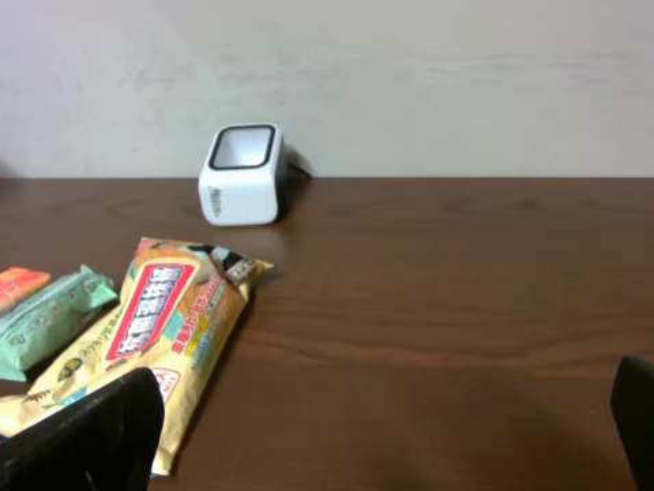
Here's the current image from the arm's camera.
Q1. Which way should I jog the tool to line it up with the small green packet, left or right? Use a full sentence.
A1. To line up with the small green packet, the gripper must shift left.

Q2. Need depth of the small green packet from the camera. Use a full sentence.
A2. From the viewpoint of this photo, the small green packet is 319 millimetres away.

